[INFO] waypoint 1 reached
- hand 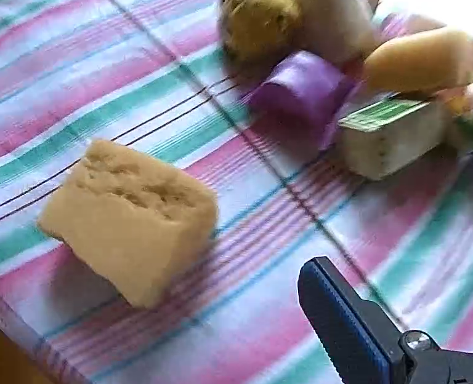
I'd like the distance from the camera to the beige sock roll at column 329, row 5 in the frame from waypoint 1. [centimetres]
about 22.5 centimetres

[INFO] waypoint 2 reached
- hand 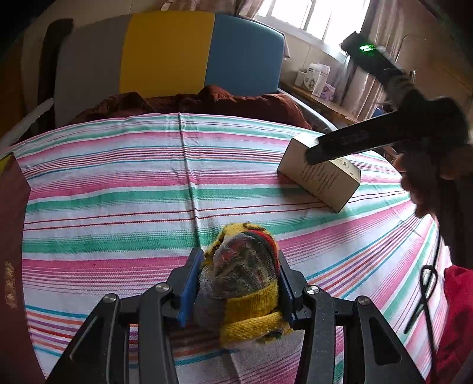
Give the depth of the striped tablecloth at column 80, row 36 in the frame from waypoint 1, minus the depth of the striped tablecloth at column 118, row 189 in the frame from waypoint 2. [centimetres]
9.9 centimetres

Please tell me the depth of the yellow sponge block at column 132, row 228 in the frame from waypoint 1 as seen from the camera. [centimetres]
about 15.4 centimetres

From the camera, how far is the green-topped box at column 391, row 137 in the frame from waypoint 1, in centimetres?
about 19.6 centimetres

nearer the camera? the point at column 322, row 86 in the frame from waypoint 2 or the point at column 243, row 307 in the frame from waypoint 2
the point at column 243, row 307 in the frame from waypoint 2

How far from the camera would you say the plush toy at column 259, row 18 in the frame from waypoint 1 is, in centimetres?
about 22.3 centimetres

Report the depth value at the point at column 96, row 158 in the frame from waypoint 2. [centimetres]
about 15.9 centimetres

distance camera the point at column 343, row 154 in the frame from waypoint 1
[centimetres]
about 22.2 centimetres

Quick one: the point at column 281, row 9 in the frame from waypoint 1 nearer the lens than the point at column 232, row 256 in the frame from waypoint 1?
nope

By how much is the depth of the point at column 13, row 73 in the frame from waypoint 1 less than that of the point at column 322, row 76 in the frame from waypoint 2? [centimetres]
59.8 centimetres

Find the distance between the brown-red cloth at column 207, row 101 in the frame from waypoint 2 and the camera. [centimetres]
about 50.4 centimetres

